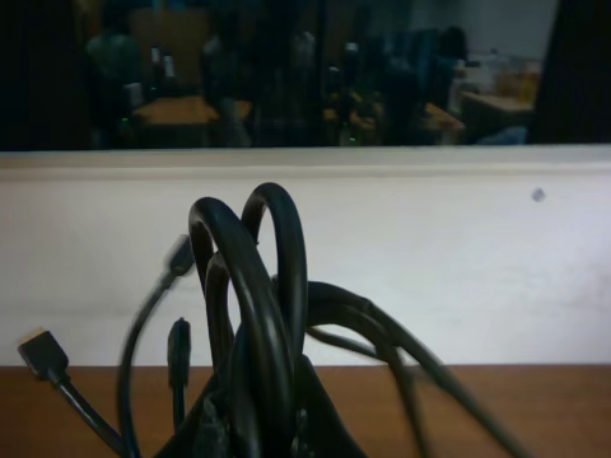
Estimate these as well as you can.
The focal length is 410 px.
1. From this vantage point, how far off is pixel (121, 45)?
Somewhere near 601 mm.
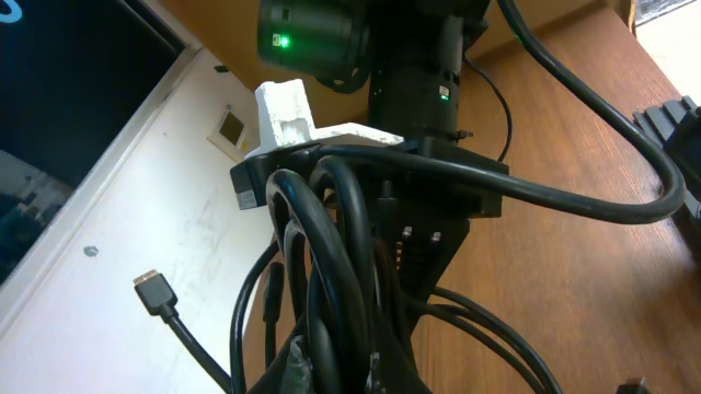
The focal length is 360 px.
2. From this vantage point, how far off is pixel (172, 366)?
Somewhere near 609 mm.
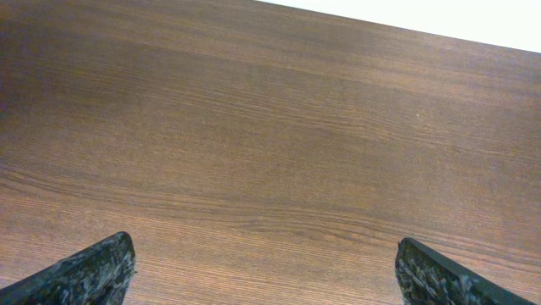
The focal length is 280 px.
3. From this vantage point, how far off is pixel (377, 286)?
Somewhere near 363 mm.
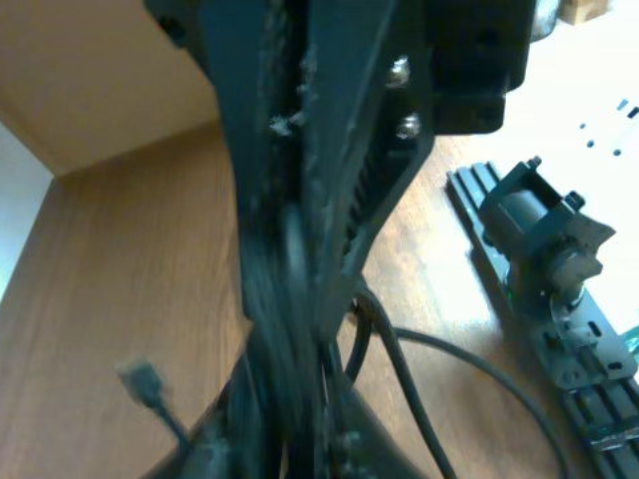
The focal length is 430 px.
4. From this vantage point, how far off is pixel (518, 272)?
Somewhere near 385 mm.
